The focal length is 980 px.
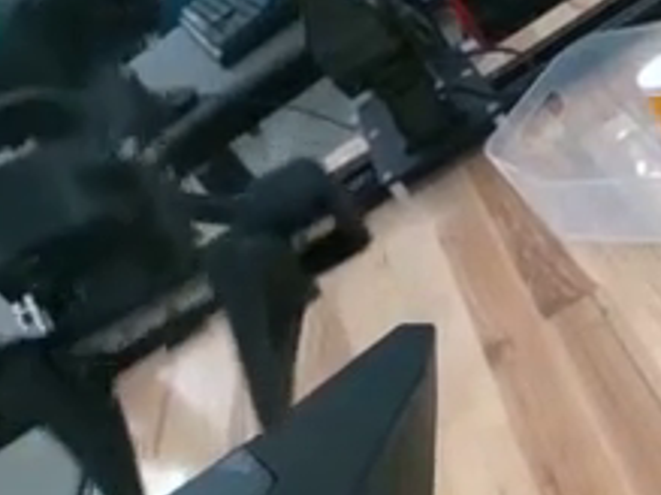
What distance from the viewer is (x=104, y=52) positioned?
17.82 inches

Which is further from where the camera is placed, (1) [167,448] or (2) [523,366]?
(1) [167,448]

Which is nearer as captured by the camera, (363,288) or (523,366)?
(523,366)

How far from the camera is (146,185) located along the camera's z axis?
1.299ft

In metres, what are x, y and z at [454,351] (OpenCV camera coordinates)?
(0.083, 0.068, 0.635)

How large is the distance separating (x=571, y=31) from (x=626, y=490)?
1.733 ft

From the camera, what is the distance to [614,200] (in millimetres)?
587

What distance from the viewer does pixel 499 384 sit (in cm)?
58.2

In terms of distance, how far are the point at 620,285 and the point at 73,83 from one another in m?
0.33

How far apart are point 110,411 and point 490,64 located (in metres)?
0.59

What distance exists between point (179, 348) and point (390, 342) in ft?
2.69

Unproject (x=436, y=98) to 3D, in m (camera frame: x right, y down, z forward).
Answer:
(0.094, -0.130, 0.838)

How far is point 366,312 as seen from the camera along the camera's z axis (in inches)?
29.39

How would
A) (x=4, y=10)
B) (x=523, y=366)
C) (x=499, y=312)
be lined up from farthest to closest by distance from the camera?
(x=499, y=312) → (x=523, y=366) → (x=4, y=10)

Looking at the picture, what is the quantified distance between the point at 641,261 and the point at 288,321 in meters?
0.28

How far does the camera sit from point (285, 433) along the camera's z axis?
0.08 metres

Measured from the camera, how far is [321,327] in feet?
2.52

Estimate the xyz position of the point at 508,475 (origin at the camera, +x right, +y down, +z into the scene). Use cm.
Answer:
(9.6, 12.1, 51.7)

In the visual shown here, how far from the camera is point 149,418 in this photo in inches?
32.94

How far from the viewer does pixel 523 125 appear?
0.69 metres

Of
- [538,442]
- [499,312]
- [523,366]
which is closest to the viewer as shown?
[538,442]

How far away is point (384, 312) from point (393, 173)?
168 mm

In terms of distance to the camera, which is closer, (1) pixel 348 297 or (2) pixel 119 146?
(2) pixel 119 146
